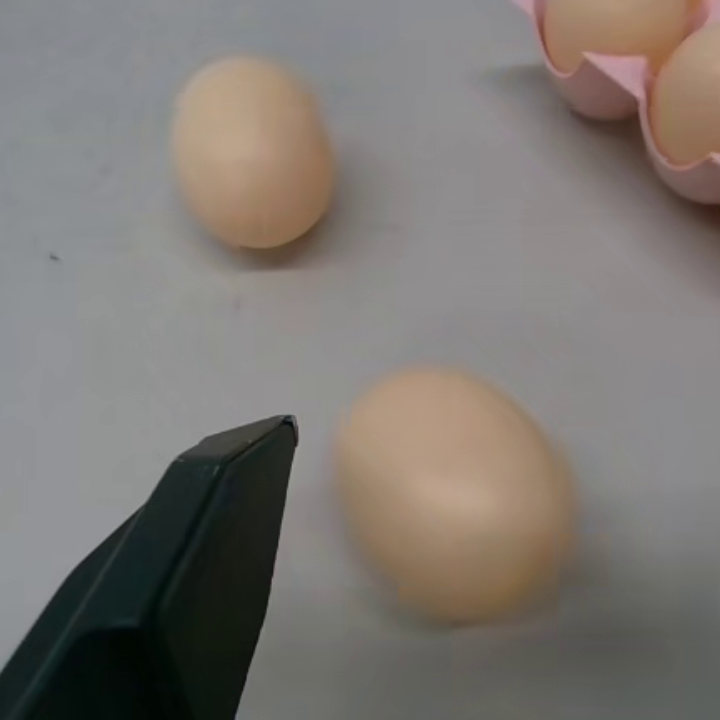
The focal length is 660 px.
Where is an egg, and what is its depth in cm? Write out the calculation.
Location: (457, 490)
Opposite edges: (374, 386), (534, 597)
Size in pixels = √((534 - 374)² + (597 - 386)²) = 265 px
Actual size ≈ 4.4 cm
Depth = focal length × actual size / size in pixels = 660 × 4.4 / 265 = 11.0 cm
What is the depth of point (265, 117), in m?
0.145
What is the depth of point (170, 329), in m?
0.149
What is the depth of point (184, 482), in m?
0.072
